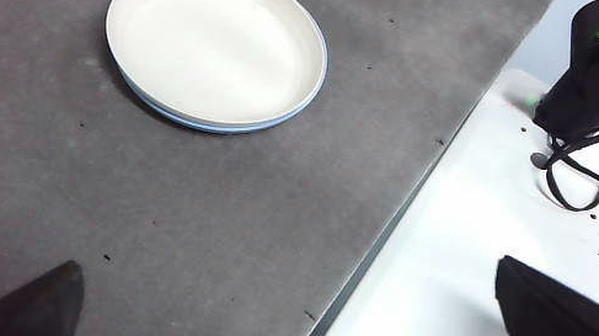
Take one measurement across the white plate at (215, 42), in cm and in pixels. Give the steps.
True size ≈ 20.5 cm
Edges: (104, 20), (325, 75)
Apparent size = √((325 - 104)² + (75 - 20)²) = 228 px
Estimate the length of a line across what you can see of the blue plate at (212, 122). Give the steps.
True size ≈ 20.5 cm
Edges: (107, 12), (322, 84)
Apparent size = √((322 - 107)² + (84 - 12)²) = 227 px
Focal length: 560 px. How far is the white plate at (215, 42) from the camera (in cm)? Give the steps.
Depth = focal length · true size / apparent size = 560 · 20.5 / 228 = 50.4 cm
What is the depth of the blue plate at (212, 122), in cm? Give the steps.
Depth = focal length · true size / apparent size = 560 · 20.5 / 227 = 50.6 cm
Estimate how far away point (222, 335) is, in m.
0.406
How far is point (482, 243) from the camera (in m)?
0.490
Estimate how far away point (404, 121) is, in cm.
55.1
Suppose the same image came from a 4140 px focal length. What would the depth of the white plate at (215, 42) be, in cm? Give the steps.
Depth = focal length · true size / apparent size = 4140 · 20.5 / 228 = 372.2 cm
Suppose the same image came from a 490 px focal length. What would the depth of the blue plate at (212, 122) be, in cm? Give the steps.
Depth = focal length · true size / apparent size = 490 · 20.5 / 227 = 44.3 cm
